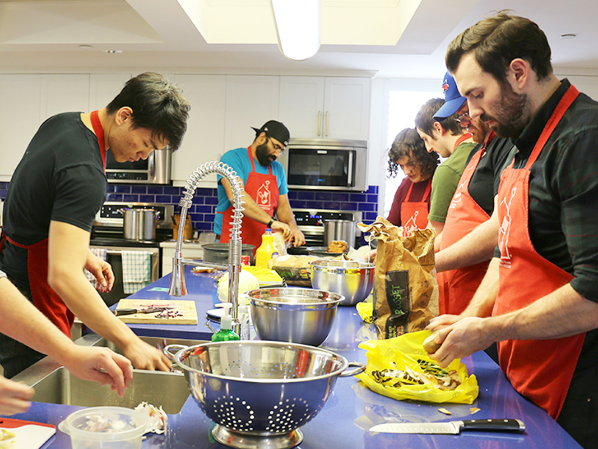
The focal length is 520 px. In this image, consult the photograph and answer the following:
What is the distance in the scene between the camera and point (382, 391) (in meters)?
1.14

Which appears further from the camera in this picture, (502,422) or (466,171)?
(466,171)

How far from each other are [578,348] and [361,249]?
56.4 inches

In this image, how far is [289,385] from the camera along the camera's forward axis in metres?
0.82

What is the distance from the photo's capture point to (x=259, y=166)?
3976 millimetres

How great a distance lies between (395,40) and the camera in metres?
3.98

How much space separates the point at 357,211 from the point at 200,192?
63.1 inches

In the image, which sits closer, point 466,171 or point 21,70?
point 466,171

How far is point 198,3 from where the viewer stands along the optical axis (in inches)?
148

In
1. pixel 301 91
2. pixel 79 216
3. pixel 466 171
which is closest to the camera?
pixel 79 216

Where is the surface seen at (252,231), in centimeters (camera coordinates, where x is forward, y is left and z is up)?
(395, 35, -5)

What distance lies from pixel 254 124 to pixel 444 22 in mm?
2130

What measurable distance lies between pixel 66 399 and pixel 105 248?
3.47 metres

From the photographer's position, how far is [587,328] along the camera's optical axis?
1094 millimetres

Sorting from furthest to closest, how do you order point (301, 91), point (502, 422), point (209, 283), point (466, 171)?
point (301, 91) → point (209, 283) → point (466, 171) → point (502, 422)

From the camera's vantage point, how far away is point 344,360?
0.95m

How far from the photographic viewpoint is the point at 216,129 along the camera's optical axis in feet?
16.3

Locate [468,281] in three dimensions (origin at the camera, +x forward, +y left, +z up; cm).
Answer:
(203, -66, -22)

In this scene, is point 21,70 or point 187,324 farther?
point 21,70

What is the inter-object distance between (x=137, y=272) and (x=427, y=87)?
10.8ft

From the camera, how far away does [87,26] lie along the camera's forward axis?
4.24 m

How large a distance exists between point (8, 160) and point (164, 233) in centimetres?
172

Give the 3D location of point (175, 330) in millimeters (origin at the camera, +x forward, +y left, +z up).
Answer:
(1665, 390, -335)
